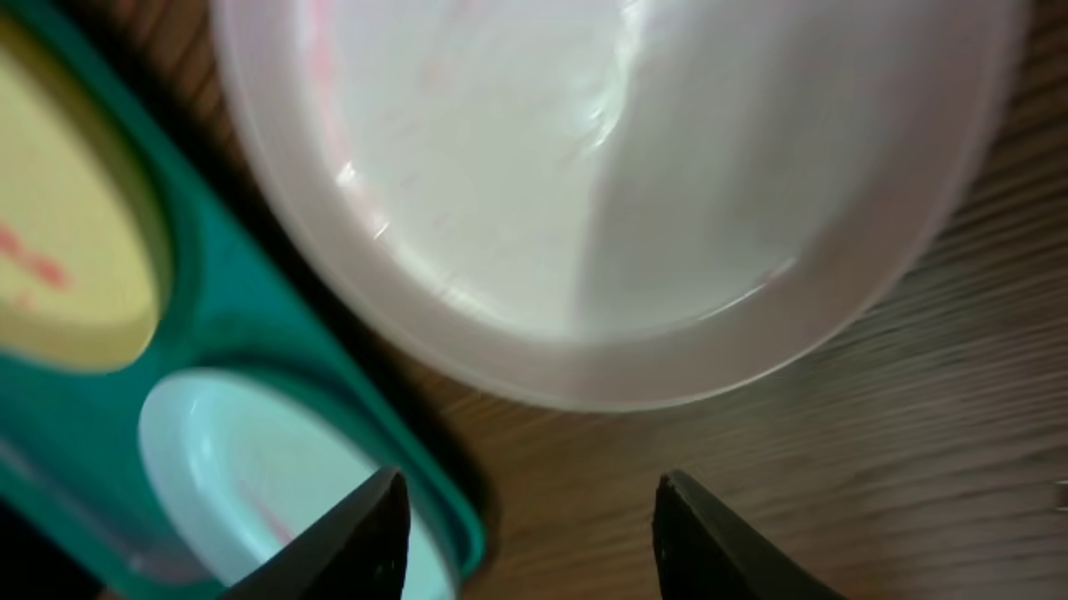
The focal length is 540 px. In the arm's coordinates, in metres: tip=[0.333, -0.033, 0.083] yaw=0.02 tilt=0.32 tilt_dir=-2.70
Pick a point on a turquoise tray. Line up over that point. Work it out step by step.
Turquoise tray: pixel (239, 325)
Going straight down, the gripper lands at: (613, 267)
Gap right in the image ≈ -0.159 m
Gap up in the image ≈ -0.057 m
Image right, in the arm's axes = (cos(yaw), sin(yaw)) = (cos(0.02), sin(0.02)) = (1.000, 0.020)
Image up, in the arm's axes = (-sin(yaw), cos(yaw)) = (-0.020, 1.000)
Move = gap right × image right + gap up × image up = -0.159 × (1.000, 0.020) + (-0.057) × (-0.020, 1.000) = (-0.158, -0.060) m
New position = tip + move = (0.333, -0.033) + (-0.158, -0.060) = (0.175, -0.093) m
Distance to move = √((-0.158)² + (-0.060)²) = 0.169 m
Lined up already (within 0.02 m)? 0.169 ≥ 0.02, so no
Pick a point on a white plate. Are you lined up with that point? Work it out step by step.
White plate: pixel (609, 190)
Going straight down, the gripper lands at: (613, 267)
Gap right in the image ≈ -0.003 m
Gap up in the image ≈ 0.024 m
Image right, in the arm's axes = (cos(yaw), sin(yaw)) = (cos(0.02), sin(0.02)) = (1.000, 0.020)
Image up, in the arm's axes = (-sin(yaw), cos(yaw)) = (-0.020, 1.000)
Move = gap right × image right + gap up × image up = -0.003 × (1.000, 0.020) + 0.024 × (-0.020, 1.000) = (-0.003, 0.024) m
New position = tip + move = (0.333, -0.033) + (-0.003, 0.024) = (0.330, -0.009) m
Distance to move = √((-0.003)² + 0.024²) = 0.024 m
Lined up (within 0.02 m)? 0.024 ≥ 0.02, so no
